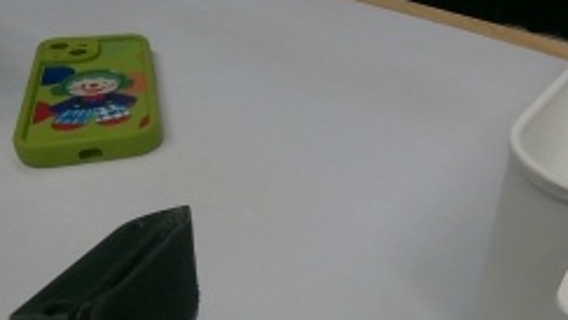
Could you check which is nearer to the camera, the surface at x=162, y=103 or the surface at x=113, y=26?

surface at x=162, y=103

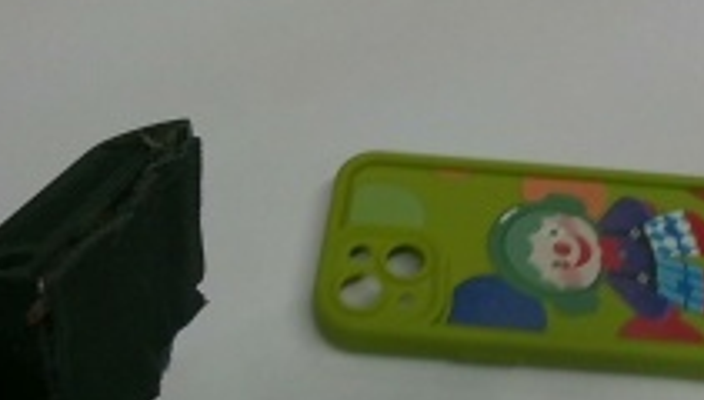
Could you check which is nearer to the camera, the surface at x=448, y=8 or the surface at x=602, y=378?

surface at x=602, y=378

